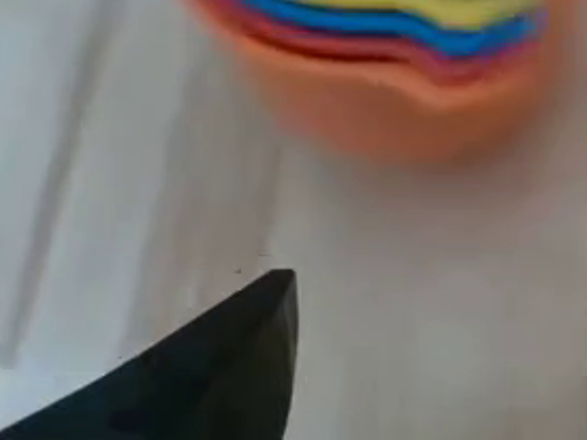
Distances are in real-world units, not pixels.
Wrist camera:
* **d(the spot at x=131, y=312, the spot at x=180, y=259):** 2.1 centimeters
* **measured depth of the spot at x=511, y=426:** 13.8 centimeters
* **depth to the spot at x=131, y=312:** 21.2 centimeters
* **the spot at x=150, y=274 z distance from camera:** 21.4 centimeters
* **nearest to cam (the spot at x=216, y=321|the spot at x=545, y=268):** The spot at x=216, y=321
* **d(the spot at x=545, y=268, the spot at x=511, y=426):** 3.4 centimeters
* **estimated depth of the spot at x=141, y=208:** 22.7 centimeters
